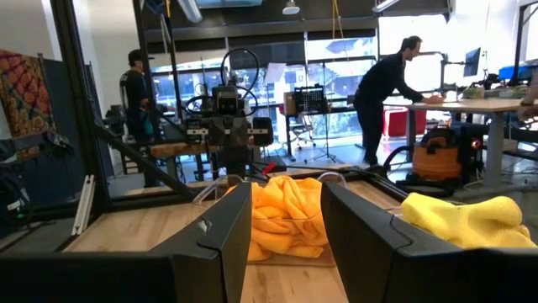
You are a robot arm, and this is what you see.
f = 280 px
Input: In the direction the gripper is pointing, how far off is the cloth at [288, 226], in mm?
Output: 271 mm.
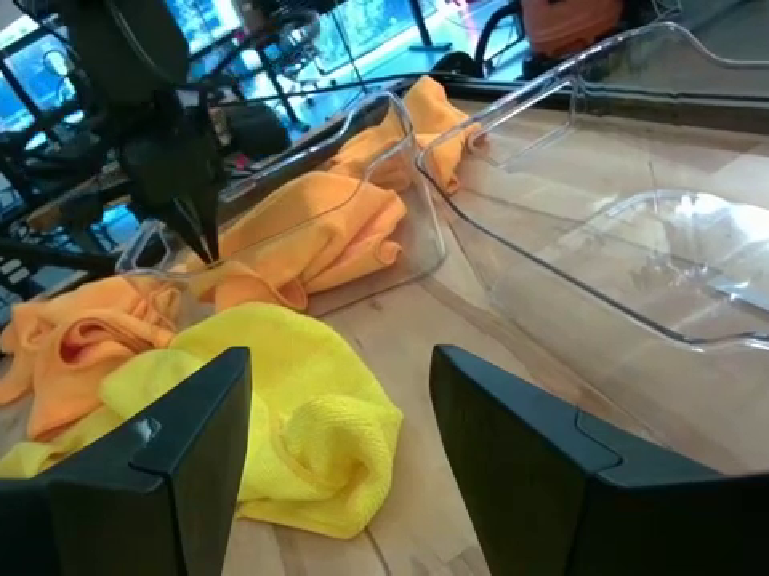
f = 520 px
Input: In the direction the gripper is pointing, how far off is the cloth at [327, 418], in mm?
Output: 128 mm.
